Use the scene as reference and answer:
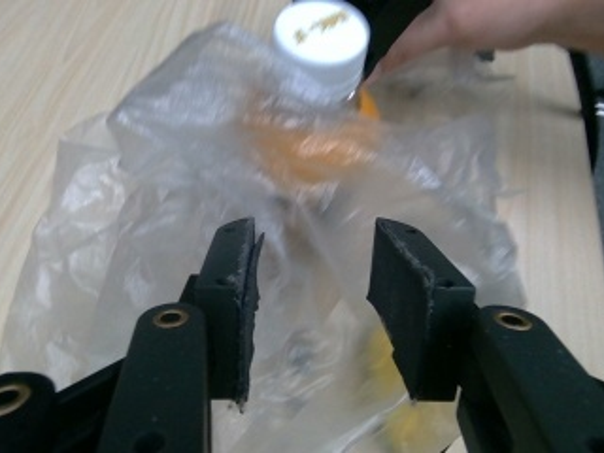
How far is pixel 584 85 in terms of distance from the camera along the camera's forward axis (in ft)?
1.16

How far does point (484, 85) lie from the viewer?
0.35m

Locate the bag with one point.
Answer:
[165, 189]

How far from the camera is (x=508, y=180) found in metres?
0.31

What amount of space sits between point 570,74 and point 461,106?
0.11 meters

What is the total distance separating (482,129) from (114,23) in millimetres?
325

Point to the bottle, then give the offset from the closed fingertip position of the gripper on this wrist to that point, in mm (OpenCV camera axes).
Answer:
(314, 114), offset (1, -45, 25)

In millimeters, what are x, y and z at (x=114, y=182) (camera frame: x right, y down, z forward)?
(-116, -27, 246)

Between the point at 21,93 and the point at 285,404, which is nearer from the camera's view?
the point at 285,404

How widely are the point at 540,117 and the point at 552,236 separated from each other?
0.358 feet

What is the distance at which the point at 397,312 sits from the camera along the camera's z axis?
3.60 inches

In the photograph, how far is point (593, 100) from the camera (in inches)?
13.82

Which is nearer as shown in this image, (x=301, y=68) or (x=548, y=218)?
(x=301, y=68)

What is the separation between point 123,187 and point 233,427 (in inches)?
6.02

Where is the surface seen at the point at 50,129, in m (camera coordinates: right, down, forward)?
(-0.191, -0.074, 0.298)

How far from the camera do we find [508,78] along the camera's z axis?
1.179ft

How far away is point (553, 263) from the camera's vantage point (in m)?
0.28

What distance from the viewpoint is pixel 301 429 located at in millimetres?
213

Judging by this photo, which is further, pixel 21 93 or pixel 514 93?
pixel 514 93
